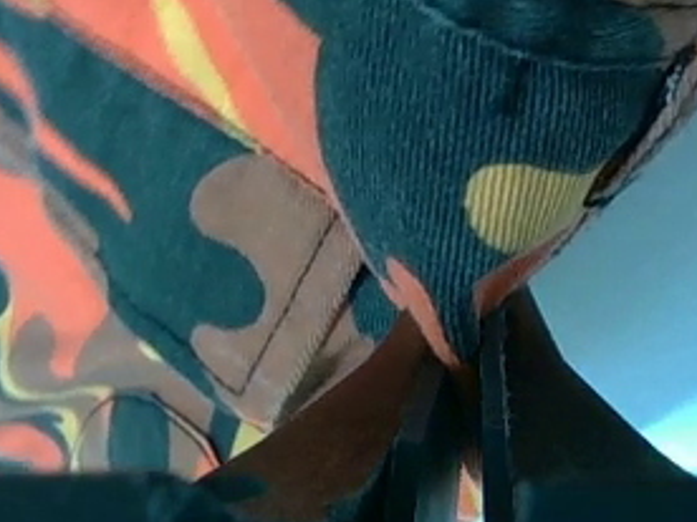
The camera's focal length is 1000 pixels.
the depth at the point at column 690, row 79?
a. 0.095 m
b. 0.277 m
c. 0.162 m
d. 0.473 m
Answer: a.
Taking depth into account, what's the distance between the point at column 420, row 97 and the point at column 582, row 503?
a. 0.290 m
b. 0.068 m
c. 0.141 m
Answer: b.
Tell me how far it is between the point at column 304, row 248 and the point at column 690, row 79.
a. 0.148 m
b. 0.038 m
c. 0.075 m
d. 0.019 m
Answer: c.
